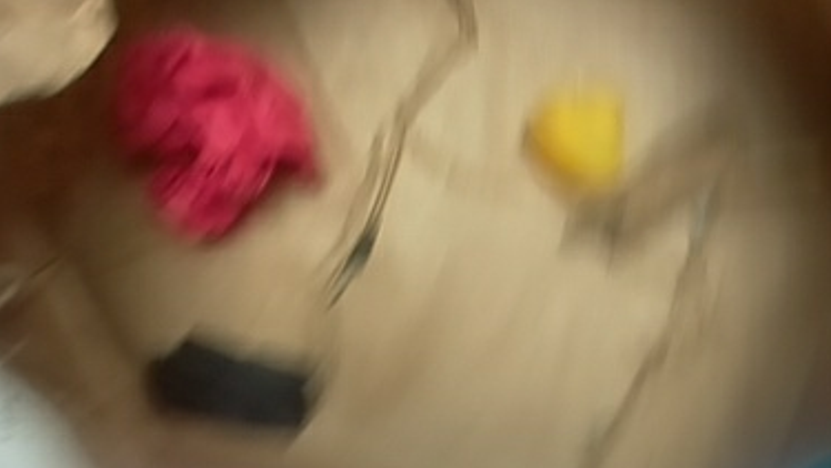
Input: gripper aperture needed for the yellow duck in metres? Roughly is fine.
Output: Approximately 0.03m.
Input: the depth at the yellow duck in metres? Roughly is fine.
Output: Approximately 0.25m.
